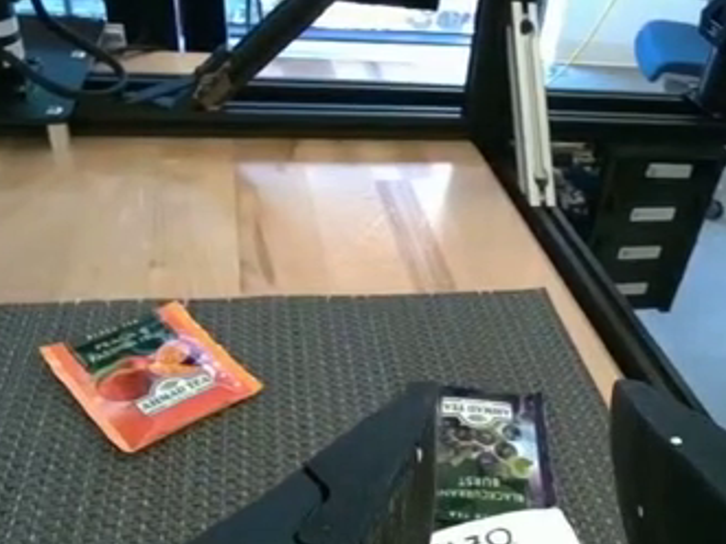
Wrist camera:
### I want to know how far the dark sachet at <488, 446> is from the camera.
12.1 in

### Of the two, the surface at <494, 391> and the surface at <345, 198>, which one is farther back?
The surface at <345, 198>

### farther from camera: the surface at <115, 472> than the surface at <189, 301>?
No

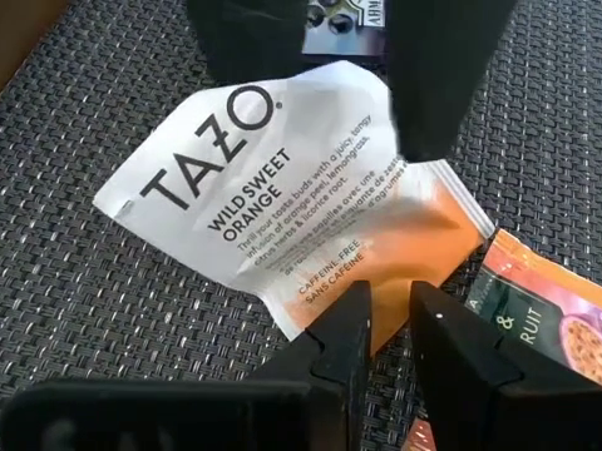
### I want to know how far the surface at <70, 112> is from the camera.
5.0 in

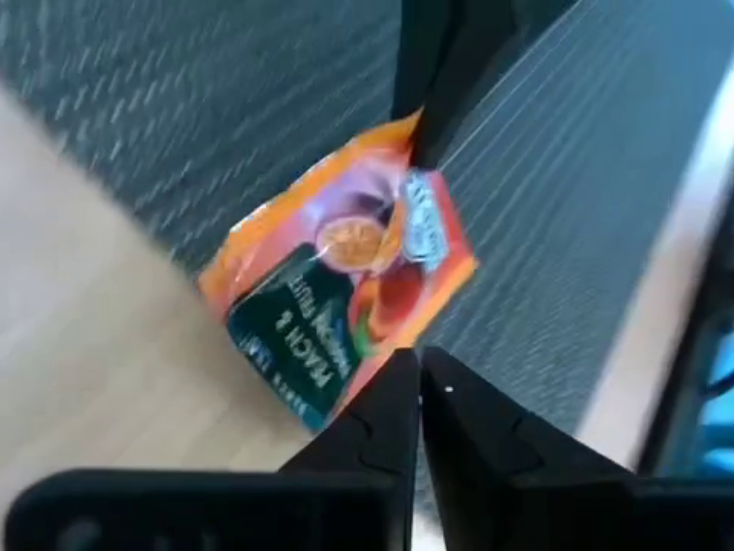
### I want to know how far the sachet at <338, 306> is from the camera.
4.4 in

